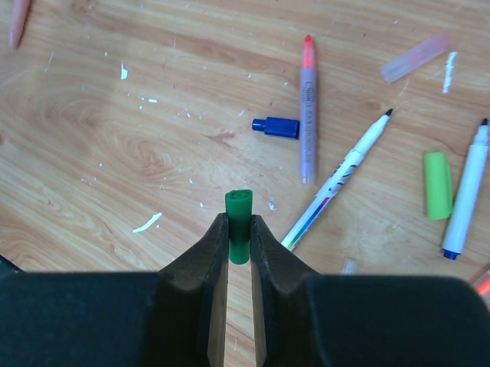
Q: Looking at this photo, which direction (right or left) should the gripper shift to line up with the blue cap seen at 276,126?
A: Right.
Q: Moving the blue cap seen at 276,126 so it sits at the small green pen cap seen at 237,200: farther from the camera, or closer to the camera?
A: Closer.
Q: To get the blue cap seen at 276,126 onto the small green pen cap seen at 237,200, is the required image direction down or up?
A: Down.
